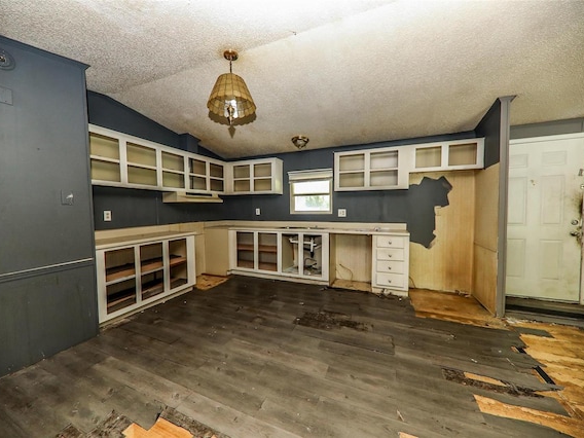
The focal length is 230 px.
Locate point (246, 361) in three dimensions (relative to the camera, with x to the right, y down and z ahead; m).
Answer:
(-0.36, 1.12, 1.81)

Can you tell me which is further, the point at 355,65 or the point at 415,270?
the point at 415,270

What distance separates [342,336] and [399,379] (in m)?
0.61

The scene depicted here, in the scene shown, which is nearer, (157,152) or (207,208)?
(157,152)

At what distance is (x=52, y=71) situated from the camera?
1.88 m

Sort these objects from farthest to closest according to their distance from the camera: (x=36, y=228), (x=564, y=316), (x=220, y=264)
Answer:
(x=220, y=264)
(x=564, y=316)
(x=36, y=228)

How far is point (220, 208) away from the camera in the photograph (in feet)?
15.5

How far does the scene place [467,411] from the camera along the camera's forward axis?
1375 millimetres

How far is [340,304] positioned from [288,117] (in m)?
2.49

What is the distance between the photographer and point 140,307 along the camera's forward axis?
267 centimetres

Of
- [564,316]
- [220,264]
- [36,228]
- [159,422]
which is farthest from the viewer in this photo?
[220,264]

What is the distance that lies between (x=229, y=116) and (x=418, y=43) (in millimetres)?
1613

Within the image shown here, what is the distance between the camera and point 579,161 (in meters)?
2.82

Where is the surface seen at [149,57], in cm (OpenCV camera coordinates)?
(-127, -144, 203)

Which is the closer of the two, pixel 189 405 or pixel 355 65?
pixel 189 405

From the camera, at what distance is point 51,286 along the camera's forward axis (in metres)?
1.88

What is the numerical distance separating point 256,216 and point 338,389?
3339 mm

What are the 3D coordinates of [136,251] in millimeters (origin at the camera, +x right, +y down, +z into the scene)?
(-1785, 371, 2604)

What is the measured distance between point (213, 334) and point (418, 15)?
3059 mm

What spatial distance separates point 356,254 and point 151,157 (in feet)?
10.7

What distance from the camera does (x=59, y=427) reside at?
4.09 feet

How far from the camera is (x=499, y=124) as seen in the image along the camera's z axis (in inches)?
98.2

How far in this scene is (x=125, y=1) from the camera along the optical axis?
4.76ft
